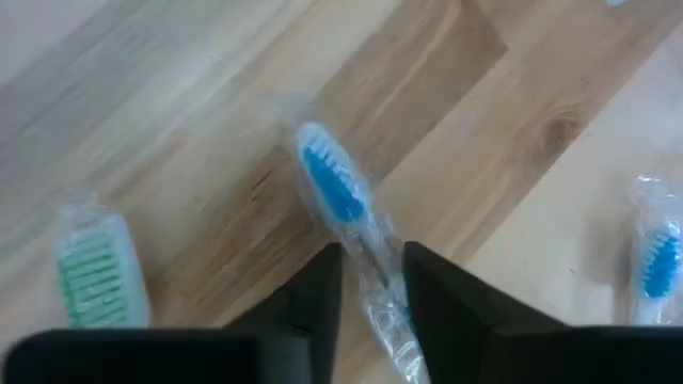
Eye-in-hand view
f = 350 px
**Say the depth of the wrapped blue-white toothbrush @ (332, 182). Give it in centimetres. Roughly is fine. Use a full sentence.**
Measured from the camera, the wrapped blue-white toothbrush @ (332, 182) is 10 centimetres away.

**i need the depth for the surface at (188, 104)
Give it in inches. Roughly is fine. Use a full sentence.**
Measured from the camera, the surface at (188, 104) is 4 inches away.

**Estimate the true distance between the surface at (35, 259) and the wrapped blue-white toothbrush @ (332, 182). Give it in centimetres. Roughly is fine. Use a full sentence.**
The segment joining the surface at (35, 259) and the wrapped blue-white toothbrush @ (332, 182) has a length of 8 centimetres.

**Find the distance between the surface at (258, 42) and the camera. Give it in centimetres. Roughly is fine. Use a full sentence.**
The camera sees the surface at (258, 42) at a depth of 10 centimetres.

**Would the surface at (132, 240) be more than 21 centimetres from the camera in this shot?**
No.

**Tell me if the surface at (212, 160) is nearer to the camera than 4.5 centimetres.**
No.

